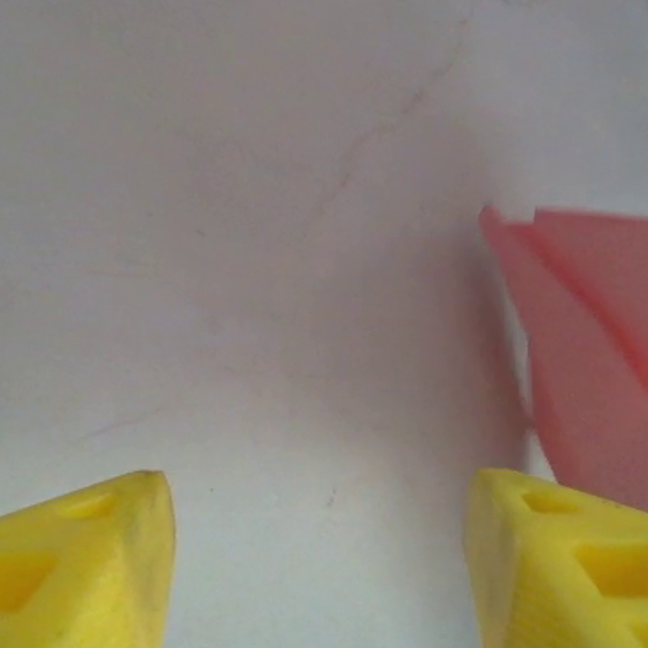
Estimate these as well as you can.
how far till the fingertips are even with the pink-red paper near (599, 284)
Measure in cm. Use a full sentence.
Looking down the gripper's axis, the fingertips are behind the pink-red paper by 16.2 centimetres.
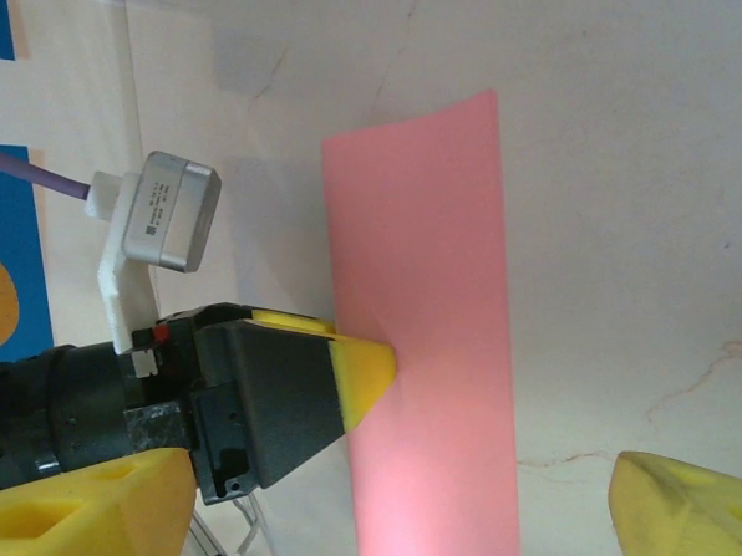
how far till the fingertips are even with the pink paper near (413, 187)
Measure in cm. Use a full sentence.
Looking down the gripper's axis, the fingertips are behind the pink paper by 13.1 centimetres.
